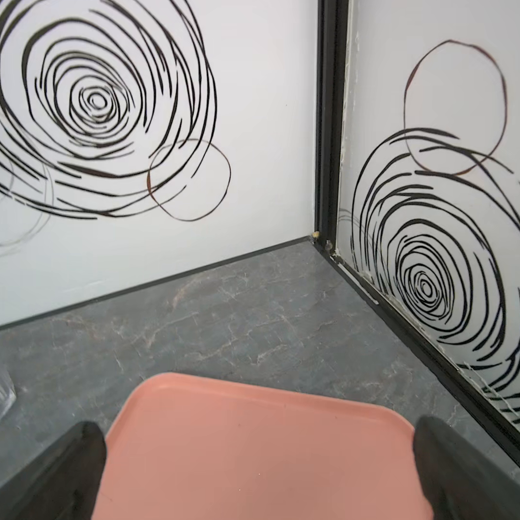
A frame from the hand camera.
**Up or down, and how much, to bring the fingers in line with the pink tray near (x=256, y=488) in the wrist camera picture (m)? Round it.**
0.19 down

**Compute the distance along the gripper's forward axis from the finger tips to the pink tray near (x=256, y=488). Measure in m. Round it. Just the number.**
0.09

